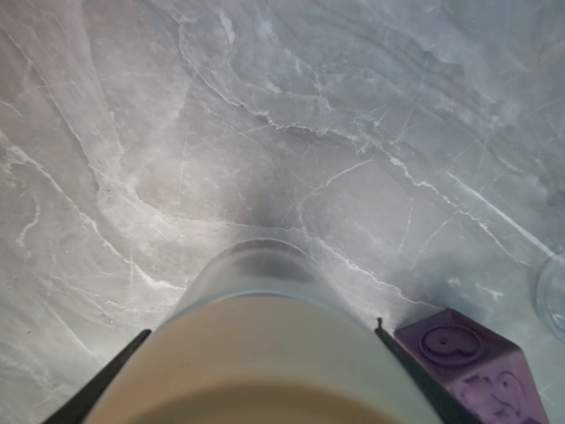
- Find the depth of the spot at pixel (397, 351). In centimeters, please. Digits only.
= 8.5
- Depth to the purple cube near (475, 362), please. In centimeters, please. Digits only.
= 16.4
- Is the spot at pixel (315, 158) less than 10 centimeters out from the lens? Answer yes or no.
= no
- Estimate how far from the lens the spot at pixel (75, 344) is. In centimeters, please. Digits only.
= 18.7
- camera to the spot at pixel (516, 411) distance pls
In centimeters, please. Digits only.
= 16.7
